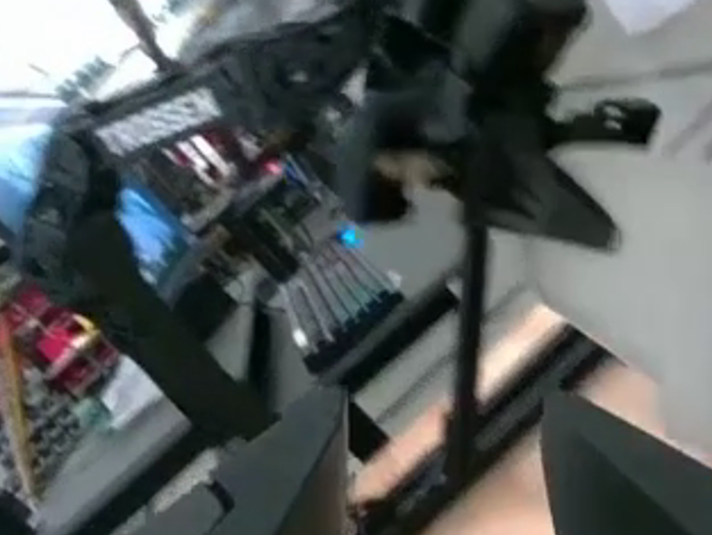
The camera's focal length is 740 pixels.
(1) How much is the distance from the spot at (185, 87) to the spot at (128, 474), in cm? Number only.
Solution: 65.8
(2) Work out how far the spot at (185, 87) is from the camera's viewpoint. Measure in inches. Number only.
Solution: 18.5
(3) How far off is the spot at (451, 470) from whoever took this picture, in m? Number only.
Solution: 0.653
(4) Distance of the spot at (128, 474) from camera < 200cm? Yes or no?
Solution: yes
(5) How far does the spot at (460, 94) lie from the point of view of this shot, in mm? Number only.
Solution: 368
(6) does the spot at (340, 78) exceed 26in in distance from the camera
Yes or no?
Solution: no
